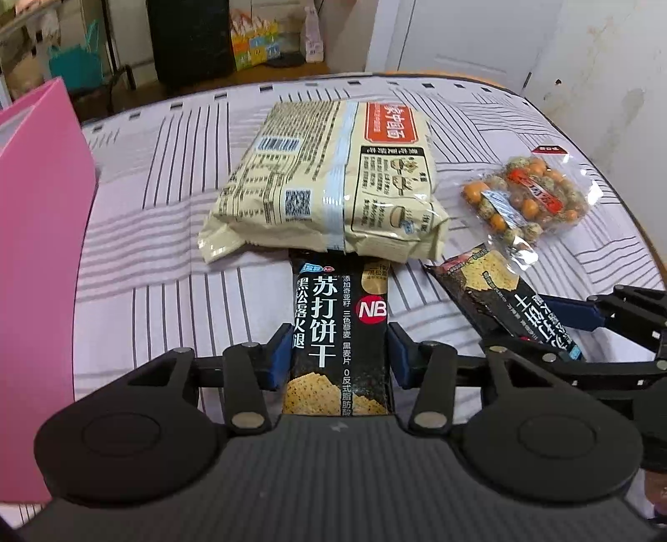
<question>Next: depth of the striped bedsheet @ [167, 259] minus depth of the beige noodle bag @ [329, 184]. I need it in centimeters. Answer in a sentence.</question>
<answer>The depth offset of the striped bedsheet @ [167, 259] relative to the beige noodle bag @ [329, 184] is 2.7 cm.</answer>
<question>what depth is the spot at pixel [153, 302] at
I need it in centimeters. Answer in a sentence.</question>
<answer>In this image, the depth of the spot at pixel [153, 302] is roughly 17.0 cm.</answer>
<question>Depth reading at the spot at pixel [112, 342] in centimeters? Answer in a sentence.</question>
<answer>From the lens, the spot at pixel [112, 342] is about 15.1 cm away.</answer>
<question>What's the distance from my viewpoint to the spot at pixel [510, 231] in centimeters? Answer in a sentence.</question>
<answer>From the lens, the spot at pixel [510, 231] is about 20.4 cm away.</answer>
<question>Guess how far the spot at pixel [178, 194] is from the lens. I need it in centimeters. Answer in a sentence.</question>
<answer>The photo places the spot at pixel [178, 194] at a depth of 22.2 cm.</answer>
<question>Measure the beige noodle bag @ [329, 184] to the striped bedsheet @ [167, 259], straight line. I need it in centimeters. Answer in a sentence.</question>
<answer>The distance of the beige noodle bag @ [329, 184] from the striped bedsheet @ [167, 259] is about 12.0 cm.</answer>
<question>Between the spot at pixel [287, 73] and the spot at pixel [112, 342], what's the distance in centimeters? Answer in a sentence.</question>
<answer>The direct distance between the spot at pixel [287, 73] and the spot at pixel [112, 342] works out to 148.6 cm.</answer>
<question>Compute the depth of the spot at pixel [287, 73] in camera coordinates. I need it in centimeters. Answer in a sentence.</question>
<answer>The spot at pixel [287, 73] sits 129.5 cm from the camera.</answer>
